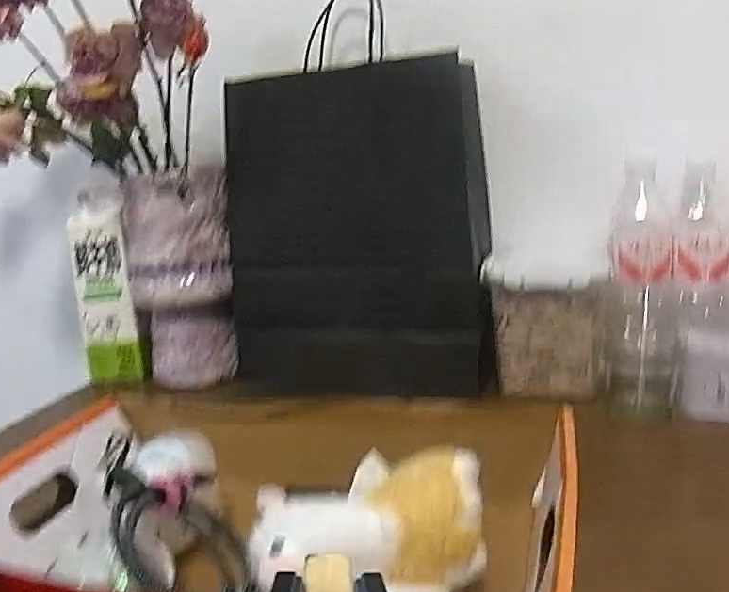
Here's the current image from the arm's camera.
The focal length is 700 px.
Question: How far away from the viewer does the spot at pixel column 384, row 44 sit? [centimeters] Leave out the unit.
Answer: 74.0

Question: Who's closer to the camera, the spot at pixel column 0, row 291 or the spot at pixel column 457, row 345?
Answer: spot at pixel column 457, row 345

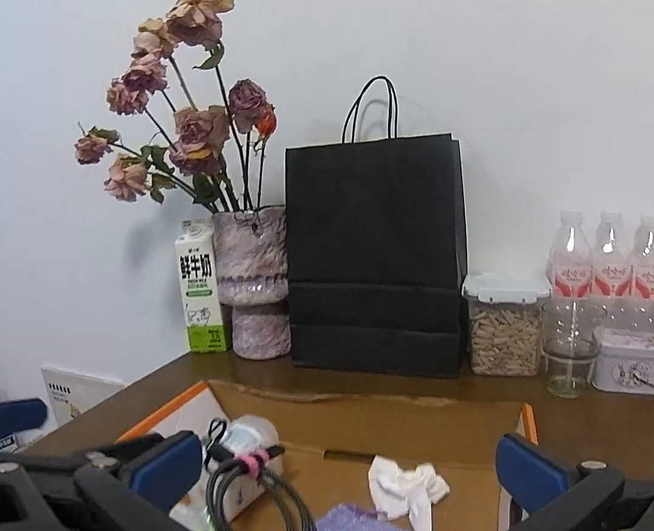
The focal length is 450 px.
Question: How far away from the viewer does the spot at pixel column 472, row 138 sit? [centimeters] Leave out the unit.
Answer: 64.7

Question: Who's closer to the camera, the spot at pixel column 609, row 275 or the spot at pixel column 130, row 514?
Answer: spot at pixel column 130, row 514

